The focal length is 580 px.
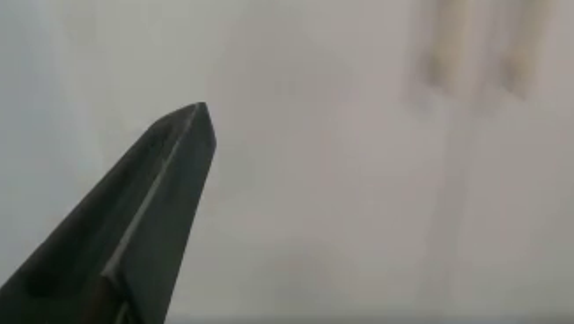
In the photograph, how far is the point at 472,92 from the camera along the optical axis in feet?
2.016

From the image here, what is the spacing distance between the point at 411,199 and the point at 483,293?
247mm

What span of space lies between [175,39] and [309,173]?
0.722 ft

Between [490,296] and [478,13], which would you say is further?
[490,296]

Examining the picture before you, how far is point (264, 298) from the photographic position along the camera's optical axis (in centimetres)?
86.0

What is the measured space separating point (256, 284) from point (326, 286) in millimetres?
100

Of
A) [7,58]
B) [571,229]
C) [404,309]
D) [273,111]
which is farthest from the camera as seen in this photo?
[404,309]

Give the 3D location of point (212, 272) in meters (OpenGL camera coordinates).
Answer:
(-0.098, -0.149, -0.821)

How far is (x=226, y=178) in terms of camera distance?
2.323ft

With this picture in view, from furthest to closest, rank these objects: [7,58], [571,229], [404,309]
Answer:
[404,309] > [571,229] > [7,58]

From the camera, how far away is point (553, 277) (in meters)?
0.832

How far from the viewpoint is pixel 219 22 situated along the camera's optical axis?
1.879 feet

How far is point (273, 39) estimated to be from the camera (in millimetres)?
582

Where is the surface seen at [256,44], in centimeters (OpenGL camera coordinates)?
(-2.9, 11.8, -58.7)

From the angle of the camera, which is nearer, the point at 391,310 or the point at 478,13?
the point at 478,13

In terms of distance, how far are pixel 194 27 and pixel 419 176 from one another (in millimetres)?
317

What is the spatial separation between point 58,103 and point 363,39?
315mm

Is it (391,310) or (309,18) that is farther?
(391,310)

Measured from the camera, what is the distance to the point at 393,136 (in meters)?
0.658

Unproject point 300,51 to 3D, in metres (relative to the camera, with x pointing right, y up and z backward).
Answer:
(0.015, 0.113, -0.590)

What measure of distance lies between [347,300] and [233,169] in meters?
0.300

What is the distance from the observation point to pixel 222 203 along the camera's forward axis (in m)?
0.735

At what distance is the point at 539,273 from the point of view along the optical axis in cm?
82.6
